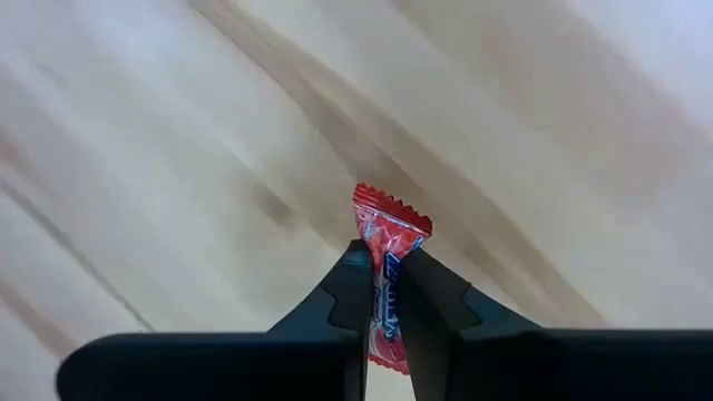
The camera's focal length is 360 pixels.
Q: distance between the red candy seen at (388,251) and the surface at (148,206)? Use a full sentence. Going straight from the red candy seen at (388,251) to the surface at (148,206) covers 120 millimeters.
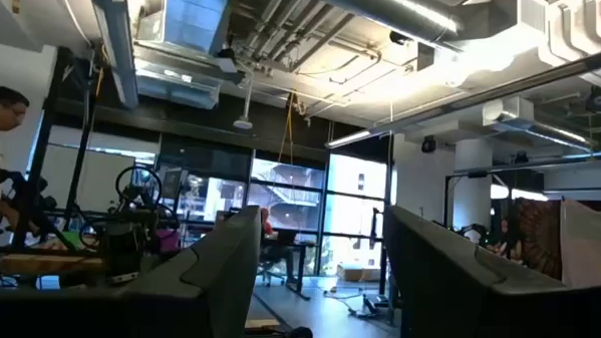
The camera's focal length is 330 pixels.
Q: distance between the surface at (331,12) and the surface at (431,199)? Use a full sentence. Going straight from the surface at (331,12) to the surface at (431,199) covers 3274 millimeters.
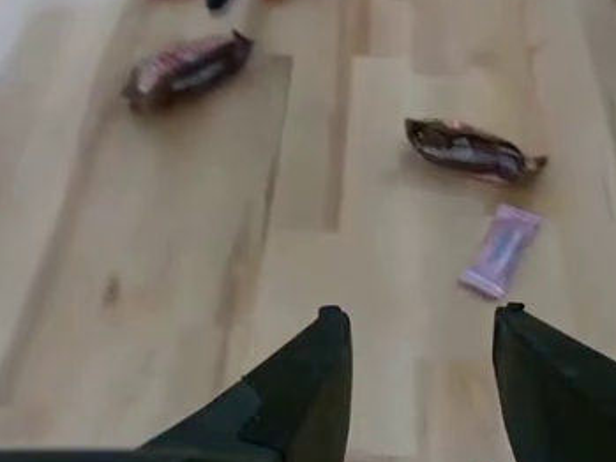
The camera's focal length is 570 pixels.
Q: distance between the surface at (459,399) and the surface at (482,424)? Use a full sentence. Going straight from the surface at (459,399) to the surface at (482,424) covers 16 millimeters.
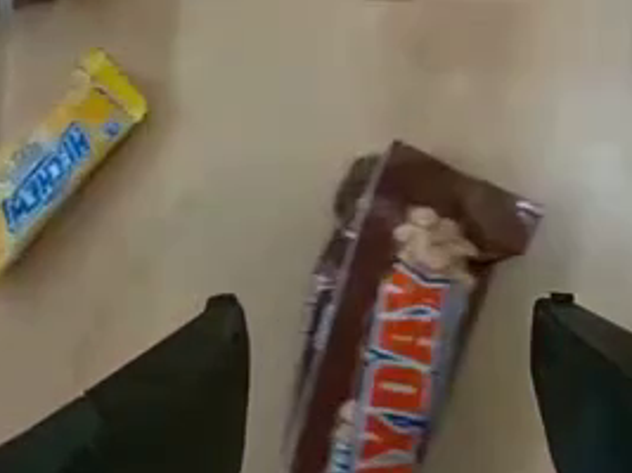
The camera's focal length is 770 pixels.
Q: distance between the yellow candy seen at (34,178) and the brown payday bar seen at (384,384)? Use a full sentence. Going straight from the yellow candy seen at (34,178) to the brown payday bar seen at (384,384) covers 92 millimeters.
